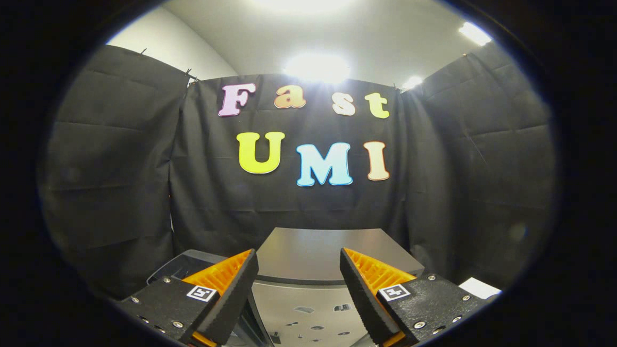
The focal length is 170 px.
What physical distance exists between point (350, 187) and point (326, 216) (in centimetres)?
13.2

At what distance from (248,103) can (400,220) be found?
740 mm

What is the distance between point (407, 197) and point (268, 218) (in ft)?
1.659

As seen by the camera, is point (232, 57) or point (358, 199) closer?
point (358, 199)

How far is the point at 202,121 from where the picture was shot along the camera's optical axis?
521mm

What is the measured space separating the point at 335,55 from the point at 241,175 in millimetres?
1106

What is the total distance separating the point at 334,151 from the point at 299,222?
288 millimetres

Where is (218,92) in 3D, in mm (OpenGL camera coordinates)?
(-334, 358, -528)

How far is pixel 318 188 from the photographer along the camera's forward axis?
551mm

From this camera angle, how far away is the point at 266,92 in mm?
542

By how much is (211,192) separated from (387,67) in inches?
56.63

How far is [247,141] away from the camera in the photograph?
537mm

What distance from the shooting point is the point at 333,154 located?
55.8 cm

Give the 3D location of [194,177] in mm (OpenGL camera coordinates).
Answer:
(-391, -11, -507)

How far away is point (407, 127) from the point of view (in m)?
0.581

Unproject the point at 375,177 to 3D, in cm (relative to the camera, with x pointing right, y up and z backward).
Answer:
(23.2, -1.5, -56.9)

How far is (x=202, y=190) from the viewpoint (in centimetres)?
50.9

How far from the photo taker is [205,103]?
522 mm

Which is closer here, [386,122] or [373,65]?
[386,122]

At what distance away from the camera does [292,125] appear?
55.0 cm
